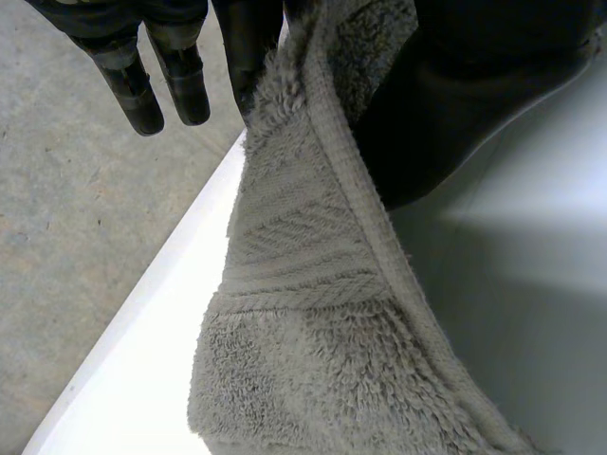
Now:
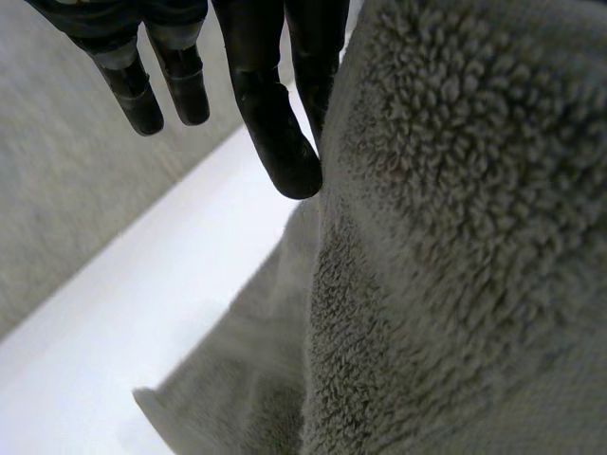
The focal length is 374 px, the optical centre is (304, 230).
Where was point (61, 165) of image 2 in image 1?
[106, 166]
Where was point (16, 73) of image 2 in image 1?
[44, 85]
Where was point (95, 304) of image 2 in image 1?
[156, 296]
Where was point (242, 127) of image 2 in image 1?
hidden
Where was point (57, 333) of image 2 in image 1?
[129, 328]
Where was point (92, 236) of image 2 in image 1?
[153, 229]
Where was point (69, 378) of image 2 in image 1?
[132, 373]
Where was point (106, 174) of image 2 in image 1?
[151, 165]
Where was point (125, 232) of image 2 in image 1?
[183, 219]
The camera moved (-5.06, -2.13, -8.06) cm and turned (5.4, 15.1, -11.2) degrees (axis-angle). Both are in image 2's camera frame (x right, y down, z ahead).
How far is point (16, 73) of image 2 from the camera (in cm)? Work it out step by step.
Match in image 1: (44, 85)
Lens distortion: small
With the camera's turn undone = (44, 85) rotated by (-5.4, -15.1, 11.2) degrees = (-80, 27)
Shift in x = -80 - 16 = -96 px
Pixels from centre = -80 - 304 = -384 px
Depth = (focal length * move right - pixels from centre * move ahead) / shift = (374 * (-5.06) - (-384) * (-8.06)) / (-96) = (-1892.44 - 3095.04) / (-96) = -4987.48 / (-96) = 52.0 cm
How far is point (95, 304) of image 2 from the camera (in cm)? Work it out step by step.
Match in image 1: (156, 296)
Lens distortion: small
With the camera's turn undone = (156, 296) rotated by (-5.4, -15.1, 11.2) degrees = (5, 300)
Shift in x = 5 - 95 = -90 px
Pixels from centre = 5 - 304 = -299 px
Depth = (focal length * move right - pixels from centre * move ahead) / shift = (374 * (-5.06) - (-299) * (-8.06)) / (-90) = (-1892.44 - 2409.94) / (-90) = -4302.38 / (-90) = 47.8 cm
